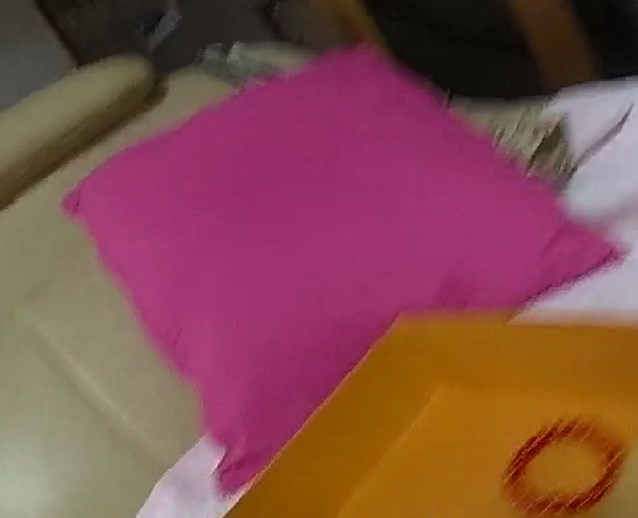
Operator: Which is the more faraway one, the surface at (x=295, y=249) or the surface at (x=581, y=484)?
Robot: surface at (x=295, y=249)
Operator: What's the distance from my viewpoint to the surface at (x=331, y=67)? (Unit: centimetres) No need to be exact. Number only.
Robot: 63
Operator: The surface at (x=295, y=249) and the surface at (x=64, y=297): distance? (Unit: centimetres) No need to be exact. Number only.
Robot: 26
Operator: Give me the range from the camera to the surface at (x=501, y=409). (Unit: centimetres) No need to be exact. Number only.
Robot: 35
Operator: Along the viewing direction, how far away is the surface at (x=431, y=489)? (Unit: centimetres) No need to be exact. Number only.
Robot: 32
